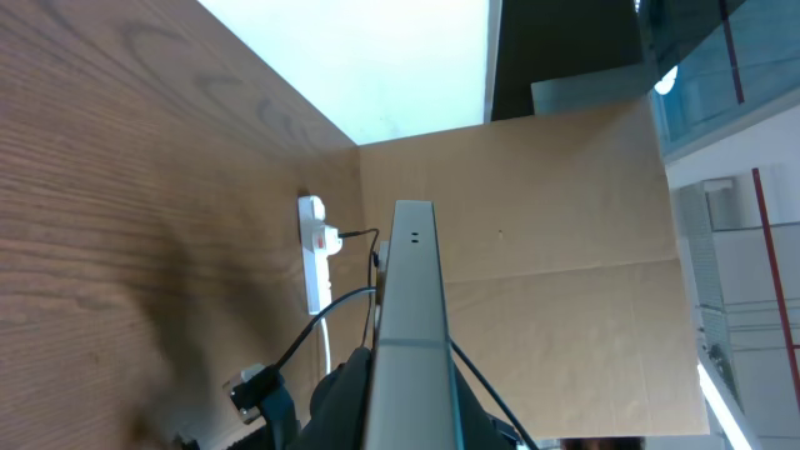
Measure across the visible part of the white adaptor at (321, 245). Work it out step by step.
Real span ≈ 19.6 cm
Endpoints: (316, 196), (328, 305)
Span in pixels = √((328 − 316)² + (305 − 196)²) = 110 px
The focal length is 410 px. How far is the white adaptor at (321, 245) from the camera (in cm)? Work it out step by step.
Distance = focal length × real span ÷ span in pixels = 410 × 19.6 ÷ 110 = 73.1 cm
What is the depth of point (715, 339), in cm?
289.4
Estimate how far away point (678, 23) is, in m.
2.763
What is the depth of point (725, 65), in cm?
259.7
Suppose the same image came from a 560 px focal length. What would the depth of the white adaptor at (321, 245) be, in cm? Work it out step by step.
Distance = focal length × real span ÷ span in pixels = 560 × 19.6 ÷ 110 = 99.8 cm
